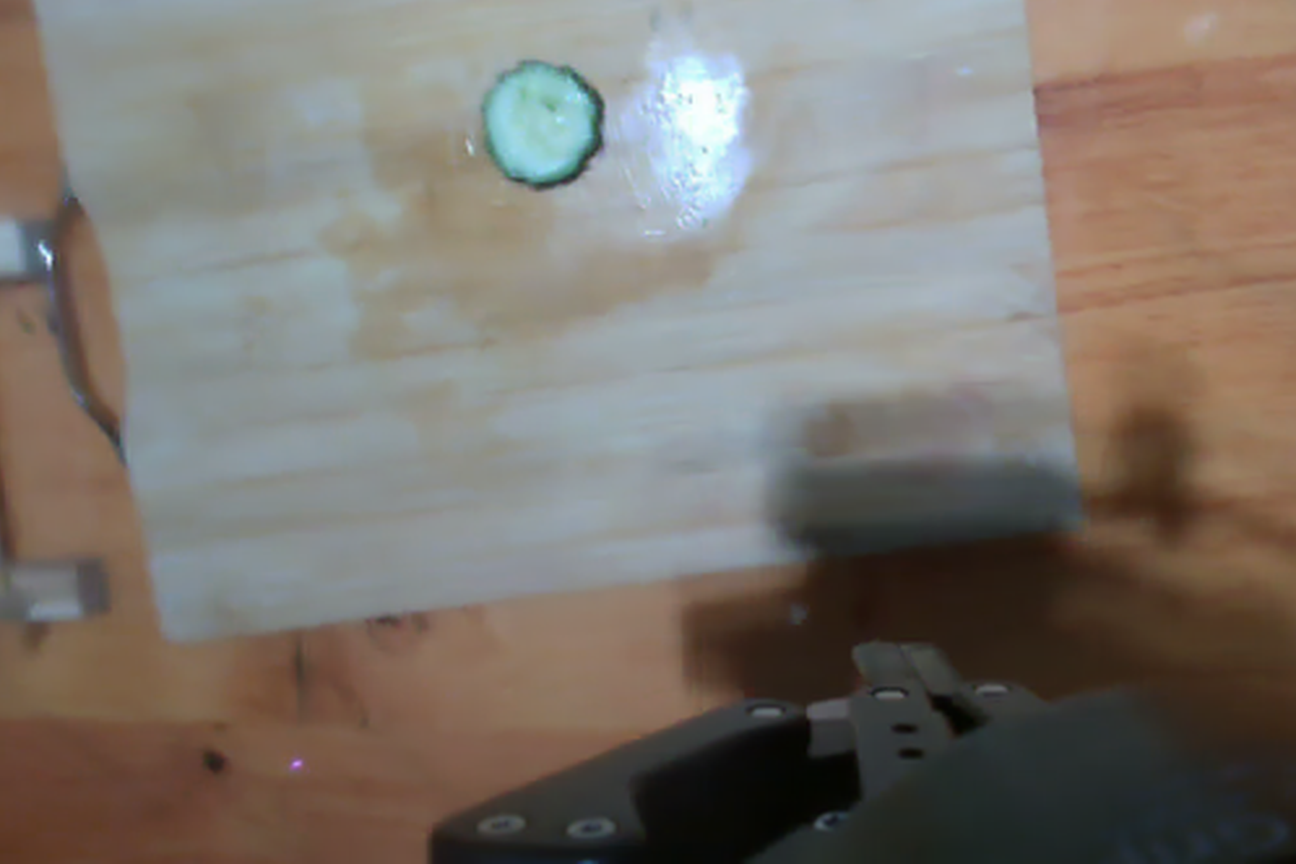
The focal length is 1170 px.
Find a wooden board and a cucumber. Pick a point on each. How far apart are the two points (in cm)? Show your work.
Wooden board: pixel (482, 378), depth ≈ 41.4 cm
Cucumber: pixel (545, 108), depth ≈ 38.6 cm
Offset in the image plane ≈ 9.2 cm
Depth offset = 41.4 - 38.6 = 2.8 cm
Distance = sqrt(offset in the image plane^2 + depth offset^2) = sqrt(9.2^2 + 2.8^2) = 9.6 cm
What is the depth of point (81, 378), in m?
0.438
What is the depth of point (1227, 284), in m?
0.409
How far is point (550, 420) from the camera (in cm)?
41.5
